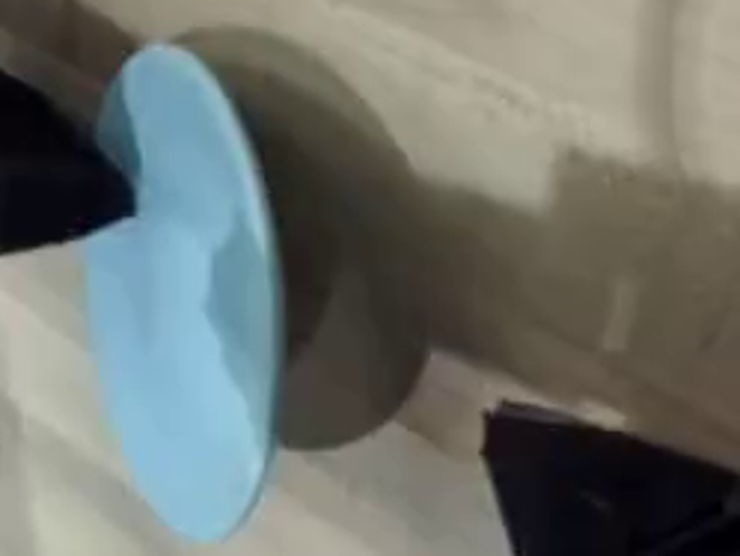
Q: What depth would a depth sensor at the camera report for point (x=84, y=515)?
A: 37.4 centimeters.
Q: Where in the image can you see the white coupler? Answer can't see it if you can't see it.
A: can't see it
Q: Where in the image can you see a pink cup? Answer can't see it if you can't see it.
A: can't see it
Q: Is there a plate in view?
A: Yes.
